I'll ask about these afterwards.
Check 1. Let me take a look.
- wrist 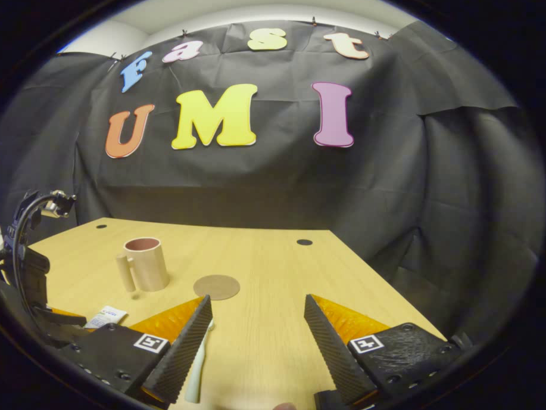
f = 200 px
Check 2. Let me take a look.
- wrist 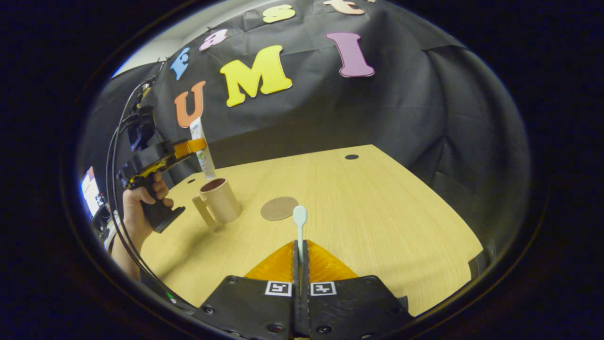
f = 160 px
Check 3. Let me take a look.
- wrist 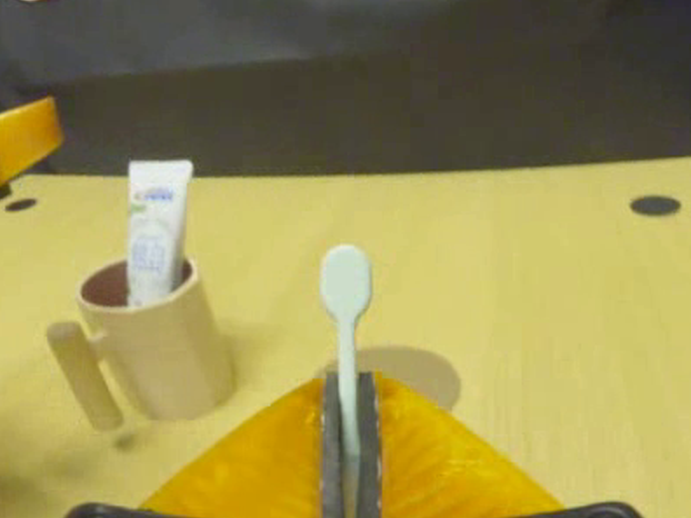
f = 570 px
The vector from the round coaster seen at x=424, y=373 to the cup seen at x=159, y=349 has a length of 17 cm.
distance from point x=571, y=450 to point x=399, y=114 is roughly 54 cm
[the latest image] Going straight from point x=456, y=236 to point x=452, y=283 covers 10 cm.
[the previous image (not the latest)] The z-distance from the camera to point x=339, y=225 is 27 cm.
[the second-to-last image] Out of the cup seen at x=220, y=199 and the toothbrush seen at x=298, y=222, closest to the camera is the toothbrush.
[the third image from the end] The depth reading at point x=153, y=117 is 74 cm.
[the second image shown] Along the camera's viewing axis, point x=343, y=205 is 33 cm out.
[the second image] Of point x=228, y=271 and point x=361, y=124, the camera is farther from point x=361, y=124.
